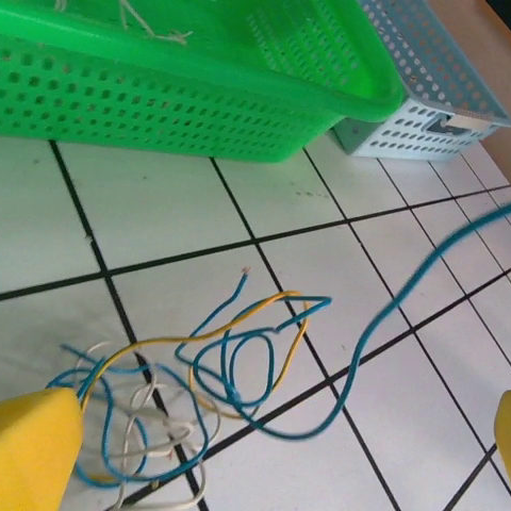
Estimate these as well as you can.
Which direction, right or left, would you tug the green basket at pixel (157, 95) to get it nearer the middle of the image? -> Right.
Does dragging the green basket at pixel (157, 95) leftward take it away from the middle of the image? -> Yes.
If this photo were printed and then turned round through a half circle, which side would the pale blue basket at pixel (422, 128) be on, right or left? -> Left.
